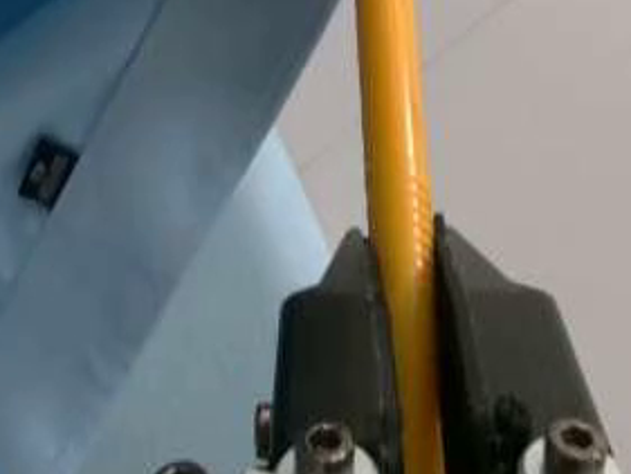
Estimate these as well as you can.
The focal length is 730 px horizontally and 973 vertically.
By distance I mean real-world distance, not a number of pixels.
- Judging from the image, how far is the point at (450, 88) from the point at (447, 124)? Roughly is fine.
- 25 millimeters
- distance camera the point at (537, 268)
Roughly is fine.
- 630 millimeters
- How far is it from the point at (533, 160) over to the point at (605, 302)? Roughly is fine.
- 110 millimeters
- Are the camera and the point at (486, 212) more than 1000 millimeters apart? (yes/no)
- no
